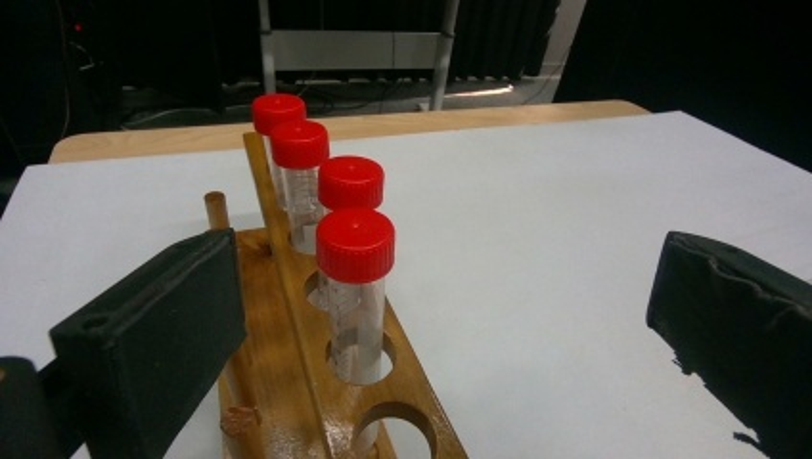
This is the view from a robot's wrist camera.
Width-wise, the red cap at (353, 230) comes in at 0.8 inches.
